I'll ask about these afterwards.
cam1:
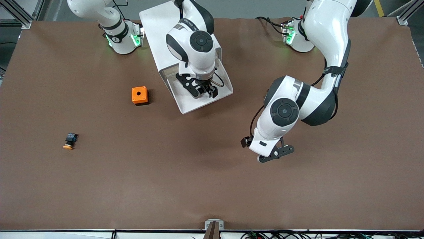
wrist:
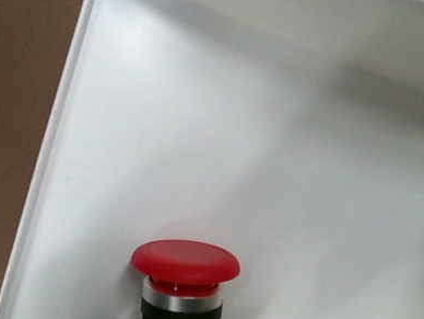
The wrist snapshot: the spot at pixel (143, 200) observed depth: 0.161 m
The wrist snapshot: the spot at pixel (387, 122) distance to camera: 0.177 m
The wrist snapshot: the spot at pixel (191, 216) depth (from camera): 0.165 m
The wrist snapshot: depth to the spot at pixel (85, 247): 0.157 m
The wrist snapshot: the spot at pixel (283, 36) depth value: 0.167 m
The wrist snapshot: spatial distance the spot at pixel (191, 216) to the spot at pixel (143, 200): 0.020 m
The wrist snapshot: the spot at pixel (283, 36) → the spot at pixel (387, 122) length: 0.054 m
